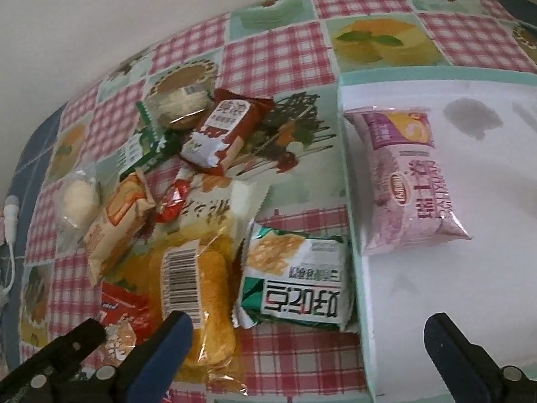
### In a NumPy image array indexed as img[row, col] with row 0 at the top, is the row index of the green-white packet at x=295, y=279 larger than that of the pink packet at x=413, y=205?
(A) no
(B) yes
(B) yes

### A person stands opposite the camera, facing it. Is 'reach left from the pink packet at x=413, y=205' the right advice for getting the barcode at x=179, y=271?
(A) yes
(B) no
(B) no

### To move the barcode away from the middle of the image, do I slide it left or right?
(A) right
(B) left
(B) left

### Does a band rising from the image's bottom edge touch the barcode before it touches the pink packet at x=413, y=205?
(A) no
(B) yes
(B) yes

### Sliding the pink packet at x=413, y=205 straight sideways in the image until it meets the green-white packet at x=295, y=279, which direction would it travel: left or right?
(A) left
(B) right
(A) left

